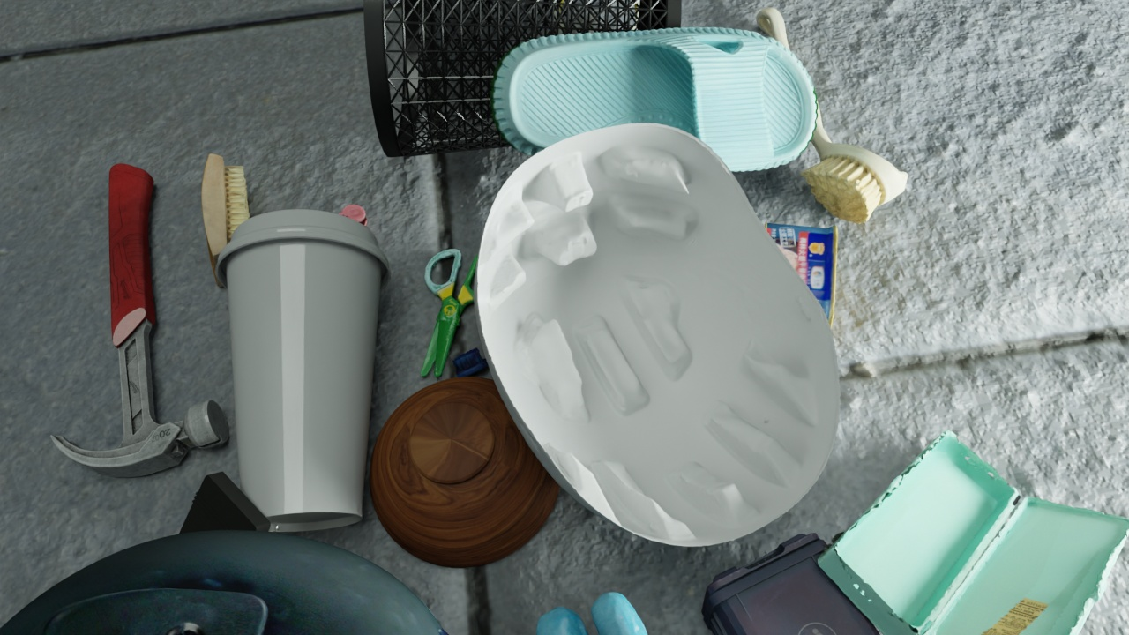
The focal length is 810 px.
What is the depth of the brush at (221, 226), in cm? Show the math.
Edge pixels: (207, 156), (222, 283)
True span across the view: about 11.5 cm
Span in the image = sqrt((222 - 207)^2 + (283 - 156)^2) = 128 px
Depth = focal length * true span / span in the image = 810 * 11.5 / 128 = 72.8 cm
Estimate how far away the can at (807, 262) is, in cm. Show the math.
Edge pixels: (765, 224), (832, 322)
True span across the view: about 9.6 cm
Span in the image = sqrt((832 - 765)^2 + (322 - 224)^2) = 119 px
Depth = focal length * true span / span in the image = 810 * 9.6 / 119 = 65.3 cm
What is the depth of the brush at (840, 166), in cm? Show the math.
Edge pixels: (755, 17), (897, 196)
True span across the view: about 21.1 cm
Span in the image = sqrt((897 - 755)^2 + (196 - 17)^2) = 228 px
Depth = focal length * true span / span in the image = 810 * 21.1 / 228 = 75.0 cm
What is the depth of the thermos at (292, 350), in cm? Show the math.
Edge pixels: (302, 208), (302, 531)
True span across the view: about 24.4 cm
Span in the image = 531 - 208 = 323 px
Depth = focal length * true span / span in the image = 810 * 24.4 / 323 = 61.2 cm
